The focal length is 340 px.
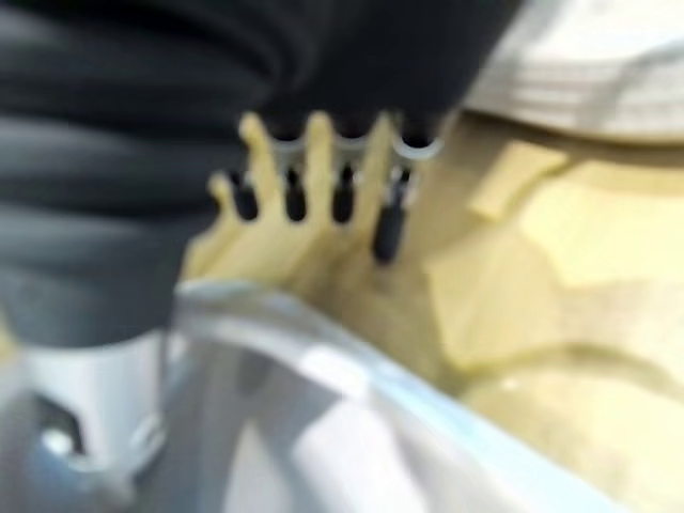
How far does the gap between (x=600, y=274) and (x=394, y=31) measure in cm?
11.5

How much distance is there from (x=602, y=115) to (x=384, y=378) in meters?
0.15

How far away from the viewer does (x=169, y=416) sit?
5.98 inches

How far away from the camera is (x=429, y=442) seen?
7.7 centimetres

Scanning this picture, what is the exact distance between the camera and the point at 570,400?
0.351 ft

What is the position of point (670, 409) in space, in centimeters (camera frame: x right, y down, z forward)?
(9.9, 3.9, 9.5)

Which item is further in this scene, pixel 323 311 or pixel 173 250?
pixel 323 311

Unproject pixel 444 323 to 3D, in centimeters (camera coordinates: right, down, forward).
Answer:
(4.8, 2.0, 13.6)

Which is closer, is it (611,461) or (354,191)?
(611,461)

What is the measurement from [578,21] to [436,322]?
0.555 ft

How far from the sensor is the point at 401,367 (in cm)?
13.4

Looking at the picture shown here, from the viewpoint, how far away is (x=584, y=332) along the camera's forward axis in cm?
11.5

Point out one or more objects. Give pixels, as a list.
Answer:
- yellow shelf [513,246]

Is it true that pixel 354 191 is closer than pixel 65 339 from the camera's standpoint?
No

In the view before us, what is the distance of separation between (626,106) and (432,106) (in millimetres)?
112

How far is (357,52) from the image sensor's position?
0.06 meters

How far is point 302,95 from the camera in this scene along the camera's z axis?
73 millimetres

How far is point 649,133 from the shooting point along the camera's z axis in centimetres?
13.2
